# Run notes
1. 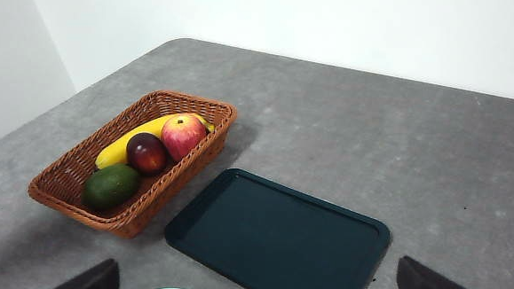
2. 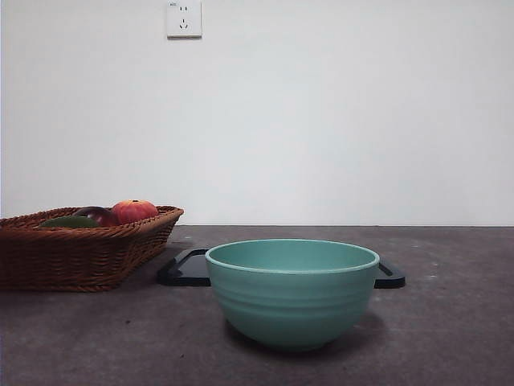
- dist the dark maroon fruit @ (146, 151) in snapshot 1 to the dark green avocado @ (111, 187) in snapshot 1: 0.072 m
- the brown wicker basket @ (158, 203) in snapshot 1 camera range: 0.561 m
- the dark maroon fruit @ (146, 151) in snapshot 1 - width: 0.064 m
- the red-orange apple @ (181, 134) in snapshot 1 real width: 0.067 m
